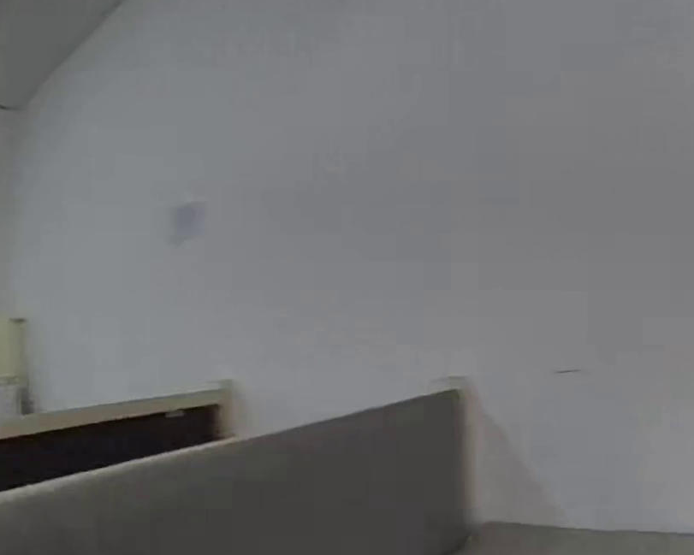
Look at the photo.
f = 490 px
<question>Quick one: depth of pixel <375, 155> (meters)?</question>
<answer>~1.42 m</answer>
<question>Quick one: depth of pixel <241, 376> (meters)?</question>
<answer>~1.67 m</answer>
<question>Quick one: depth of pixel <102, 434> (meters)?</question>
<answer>~1.23 m</answer>
